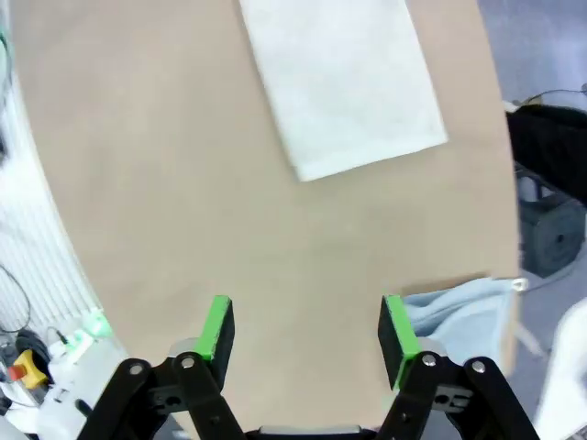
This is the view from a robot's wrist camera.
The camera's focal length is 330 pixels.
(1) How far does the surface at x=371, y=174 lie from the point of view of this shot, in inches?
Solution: 14.3 in.
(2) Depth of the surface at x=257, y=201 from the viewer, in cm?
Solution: 37.1 cm.
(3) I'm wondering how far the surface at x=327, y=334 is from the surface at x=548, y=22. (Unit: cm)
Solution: 173.4 cm.
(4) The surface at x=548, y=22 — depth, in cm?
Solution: 102.1 cm.
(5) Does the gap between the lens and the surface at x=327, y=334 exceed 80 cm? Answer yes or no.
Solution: No.
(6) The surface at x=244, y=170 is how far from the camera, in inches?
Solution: 14.1 in.
